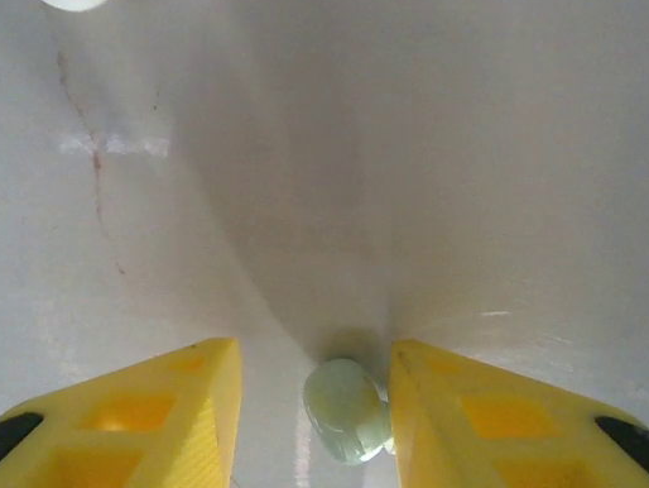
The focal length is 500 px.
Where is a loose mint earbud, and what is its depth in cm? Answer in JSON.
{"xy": [345, 410], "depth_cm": 9.4}
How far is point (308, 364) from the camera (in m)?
0.101
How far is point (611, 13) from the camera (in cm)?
6.0
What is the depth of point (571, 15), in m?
0.061
